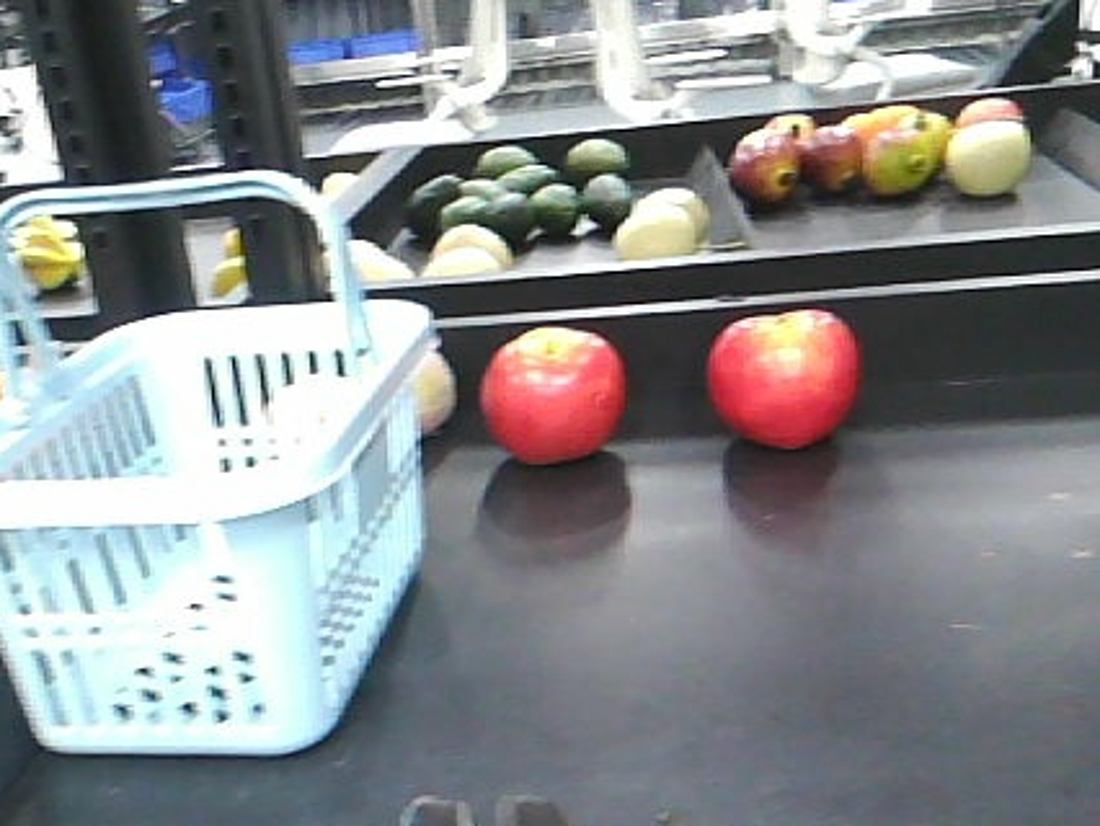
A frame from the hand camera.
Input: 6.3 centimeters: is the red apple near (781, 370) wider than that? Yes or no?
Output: yes
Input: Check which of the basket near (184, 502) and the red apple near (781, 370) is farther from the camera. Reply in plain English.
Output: In this photo, of the basket near (184, 502) and the red apple near (781, 370), the more distant one is the red apple.
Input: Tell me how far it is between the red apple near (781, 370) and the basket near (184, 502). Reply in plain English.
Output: The red apple near (781, 370) and the basket near (184, 502) sit about 45.7 centimeters from each other.
